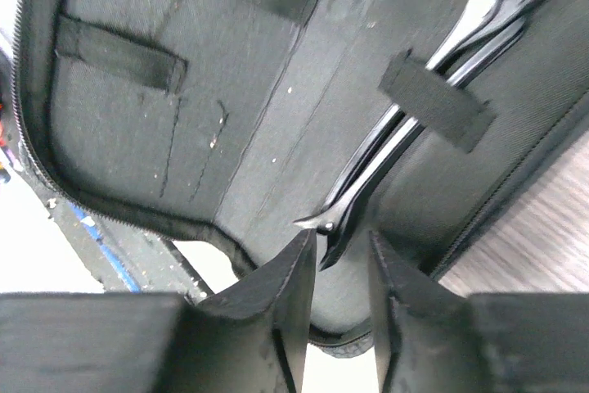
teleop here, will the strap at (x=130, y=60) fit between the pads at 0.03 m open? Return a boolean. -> True
